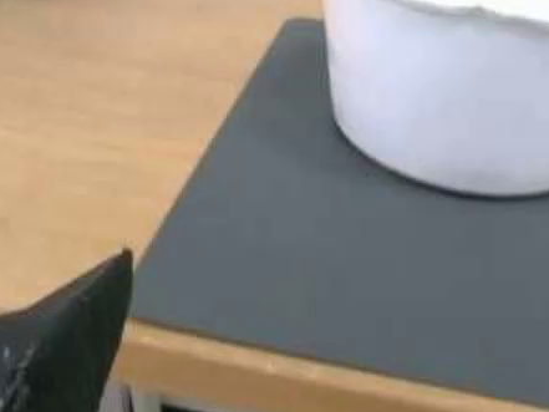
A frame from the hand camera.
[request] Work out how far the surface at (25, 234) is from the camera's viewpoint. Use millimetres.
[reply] 337 millimeters.
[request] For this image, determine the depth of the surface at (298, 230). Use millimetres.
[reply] 340 millimeters.
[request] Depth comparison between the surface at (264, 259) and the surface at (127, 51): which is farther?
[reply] The surface at (127, 51).
